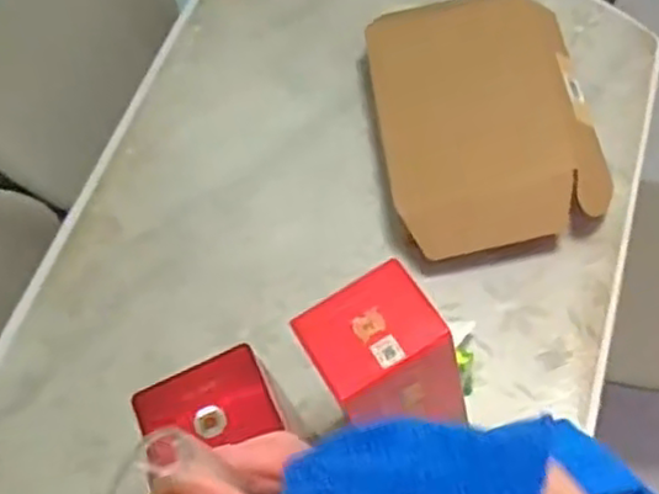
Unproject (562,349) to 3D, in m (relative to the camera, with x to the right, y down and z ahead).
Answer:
(0.297, 0.130, 1.002)

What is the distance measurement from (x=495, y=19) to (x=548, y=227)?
33.7 centimetres

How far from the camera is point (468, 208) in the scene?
1078 mm

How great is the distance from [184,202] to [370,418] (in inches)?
22.15

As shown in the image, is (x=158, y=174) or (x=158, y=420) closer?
(x=158, y=420)

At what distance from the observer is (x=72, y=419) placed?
110.3 centimetres

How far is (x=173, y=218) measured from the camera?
49.29 inches

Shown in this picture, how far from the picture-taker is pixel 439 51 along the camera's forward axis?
1.157m

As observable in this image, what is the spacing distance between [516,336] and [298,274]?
1.050ft

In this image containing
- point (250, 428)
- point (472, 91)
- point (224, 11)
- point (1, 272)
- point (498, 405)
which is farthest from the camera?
point (224, 11)

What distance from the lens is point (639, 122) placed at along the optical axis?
1143 mm

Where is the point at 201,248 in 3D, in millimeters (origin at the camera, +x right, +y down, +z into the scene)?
(-182, 3, 1222)

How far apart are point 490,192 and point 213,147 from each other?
45.5 centimetres

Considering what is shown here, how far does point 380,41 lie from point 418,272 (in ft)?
1.150

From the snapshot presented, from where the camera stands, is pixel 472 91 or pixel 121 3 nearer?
pixel 472 91

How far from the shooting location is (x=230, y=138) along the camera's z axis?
4.273 ft

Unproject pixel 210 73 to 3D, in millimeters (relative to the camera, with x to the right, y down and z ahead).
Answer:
(-187, -278, 1367)

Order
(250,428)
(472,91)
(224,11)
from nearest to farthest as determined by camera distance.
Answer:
(250,428)
(472,91)
(224,11)

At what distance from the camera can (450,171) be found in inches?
42.88

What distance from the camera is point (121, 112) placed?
135.3 centimetres

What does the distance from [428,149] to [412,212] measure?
0.308 feet

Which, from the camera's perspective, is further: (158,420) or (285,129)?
(285,129)

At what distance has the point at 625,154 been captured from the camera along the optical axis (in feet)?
3.727
